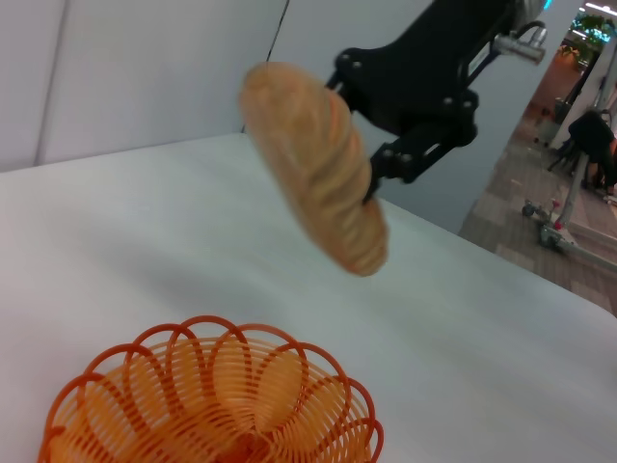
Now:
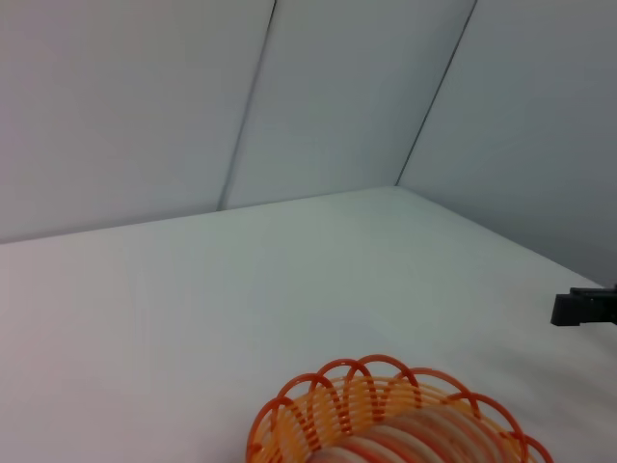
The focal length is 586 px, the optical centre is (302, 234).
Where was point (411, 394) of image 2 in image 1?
[240, 350]
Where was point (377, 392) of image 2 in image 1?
[204, 352]
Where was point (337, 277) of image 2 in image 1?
[175, 232]
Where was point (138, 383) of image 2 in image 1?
out of view
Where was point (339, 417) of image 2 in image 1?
[162, 383]
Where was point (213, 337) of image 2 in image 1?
[25, 310]
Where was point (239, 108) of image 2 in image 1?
[49, 50]
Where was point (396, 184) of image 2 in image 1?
[242, 131]
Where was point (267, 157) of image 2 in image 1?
[91, 105]
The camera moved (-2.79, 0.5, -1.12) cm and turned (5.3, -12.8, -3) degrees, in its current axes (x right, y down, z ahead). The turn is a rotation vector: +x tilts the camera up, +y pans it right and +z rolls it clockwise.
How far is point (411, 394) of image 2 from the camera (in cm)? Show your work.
Match in image 1: (240, 350)
Lens distortion: small
Corrected for the turn = (240, 350) rotated by (-5.3, 12.8, 3) degrees = (364, 408)
Shift in x = 364 − 411 = -47 px
Pixels from centre = 364 − 302 = 62 px
Depth = (focal length × move right − pixels from centre × move ahead) ÷ shift = (586 × (-2.79) − 62 × (-1.12)) ÷ (-47) = (-1634.94 − (-69.44)) ÷ (-47) = -1565.5 ÷ (-47) = 33.3 cm
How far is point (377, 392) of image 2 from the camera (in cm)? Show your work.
Match in image 1: (204, 352)
Lens distortion: small
Corrected for the turn = (204, 352) rotated by (-5.3, 12.8, 3) degrees = (328, 406)
Shift in x = 328 − 377 = -49 px
Pixels from centre = 328 − 302 = 26 px
Depth = (focal length × move right − pixels from centre × move ahead) ÷ shift = (586 × (-2.79) − 26 × (-1.12)) ÷ (-49) = (-1634.94 − (-29.12)) ÷ (-49) = -1605.82 ÷ (-49) = 32.8 cm
